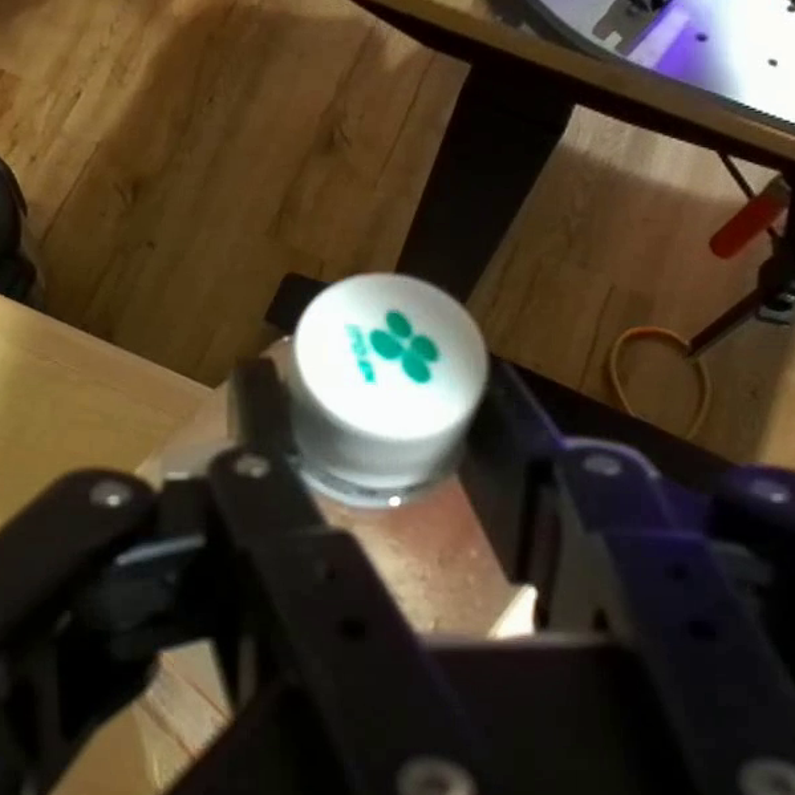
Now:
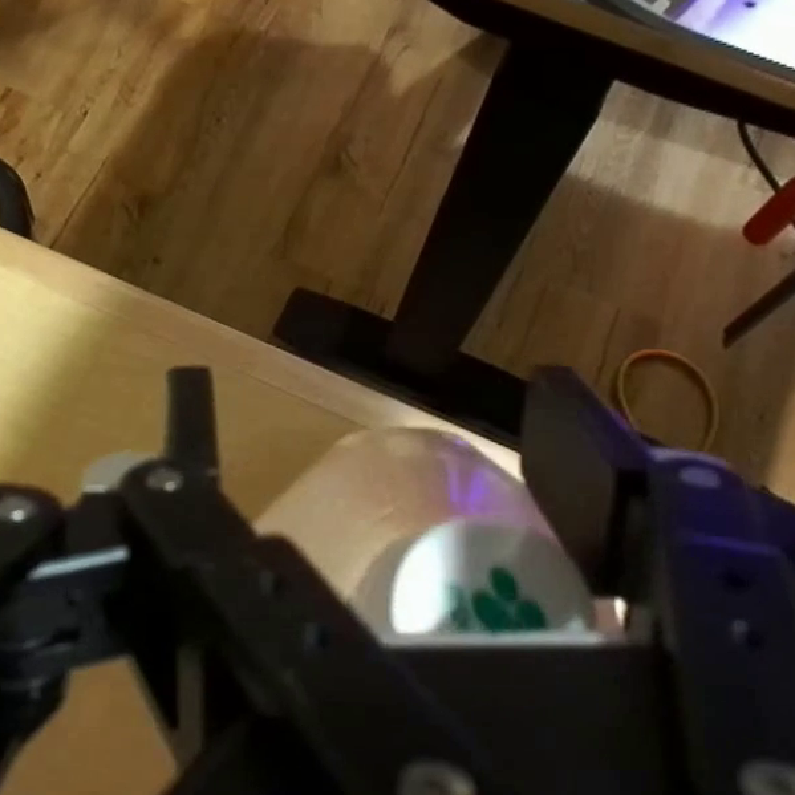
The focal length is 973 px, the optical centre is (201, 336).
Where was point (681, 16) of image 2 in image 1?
[632, 51]
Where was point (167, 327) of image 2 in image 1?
[123, 379]
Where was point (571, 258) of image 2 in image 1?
[565, 234]
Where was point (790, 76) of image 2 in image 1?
[741, 112]
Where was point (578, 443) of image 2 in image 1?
on the gripper
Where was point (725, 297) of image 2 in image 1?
[720, 271]
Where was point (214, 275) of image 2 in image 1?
[208, 258]
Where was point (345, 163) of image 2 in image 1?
[339, 141]
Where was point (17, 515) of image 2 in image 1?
on the gripper
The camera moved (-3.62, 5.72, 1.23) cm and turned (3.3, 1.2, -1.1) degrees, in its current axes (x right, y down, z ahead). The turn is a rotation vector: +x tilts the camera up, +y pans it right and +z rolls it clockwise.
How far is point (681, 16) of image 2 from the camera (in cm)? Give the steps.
Same point in image 1: (632, 51)
Lens distortion: small
Without the rotation = (632, 51) rotated by (-3.3, -1.2, 1.1) degrees = (606, 121)
Parallax in y = 121 − 16 = 105 px
Pixels from centre = 121 − 336 = -215 px
Depth = (focal length × move down − pixels from centre × move ahead) / parallax = (973 × 5.72 − (-215) × 1.23) / 105 = (5565.56 − (-264.45)) / 105 = 5830.01 / 105 = 55.5 cm
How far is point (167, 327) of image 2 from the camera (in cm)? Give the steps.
Same point in image 1: (123, 379)
Lens distortion: small
Without the rotation = (123, 379) rotated by (-3.3, -1.2, 1.1) degrees = (101, 434)
Parallax in y = 434 − 327 = 107 px
Pixels from centre = 434 − 336 = 98 px
Depth = (focal length × move down − pixels from centre × move ahead) / parallax = (973 × 5.72 − 98 × 1.23) / 107 = (5565.56 − 120.54) / 107 = 5445.02 / 107 = 50.9 cm
